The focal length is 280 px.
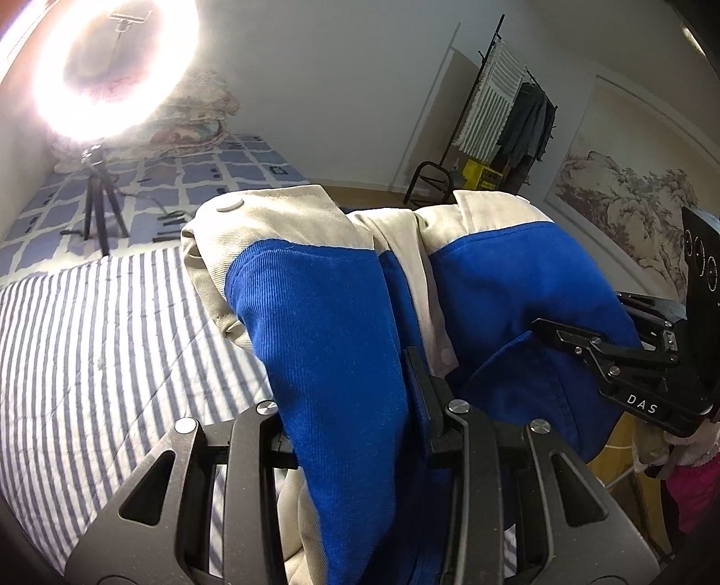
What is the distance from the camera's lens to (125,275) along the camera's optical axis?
28.7cm

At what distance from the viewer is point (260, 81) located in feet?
3.373

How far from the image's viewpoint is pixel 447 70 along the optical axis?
1520 mm

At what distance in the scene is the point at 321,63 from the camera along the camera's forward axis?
1.124 meters

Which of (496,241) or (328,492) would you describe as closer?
(328,492)

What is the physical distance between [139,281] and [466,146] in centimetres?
193.4

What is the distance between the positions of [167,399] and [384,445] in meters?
0.234

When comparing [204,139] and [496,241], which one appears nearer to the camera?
[496,241]

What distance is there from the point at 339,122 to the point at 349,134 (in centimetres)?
11.8

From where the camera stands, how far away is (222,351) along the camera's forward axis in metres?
0.270

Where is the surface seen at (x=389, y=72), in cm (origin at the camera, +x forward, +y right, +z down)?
(135.4, 17.6, -133.6)

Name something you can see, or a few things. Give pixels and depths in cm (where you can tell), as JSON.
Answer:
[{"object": "bed", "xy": [103, 341]}, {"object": "jacket", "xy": [333, 351], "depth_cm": 8.5}, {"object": "clothes rack", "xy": [508, 112], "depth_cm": 159.6}]

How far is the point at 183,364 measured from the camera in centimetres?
23.8

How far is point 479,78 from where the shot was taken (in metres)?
1.303

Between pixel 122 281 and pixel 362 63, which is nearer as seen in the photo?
pixel 122 281

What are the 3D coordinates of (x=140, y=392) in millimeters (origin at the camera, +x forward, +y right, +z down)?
(192, -213, 102)

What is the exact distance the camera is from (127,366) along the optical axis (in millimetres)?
203

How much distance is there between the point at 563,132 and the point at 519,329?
341.4cm
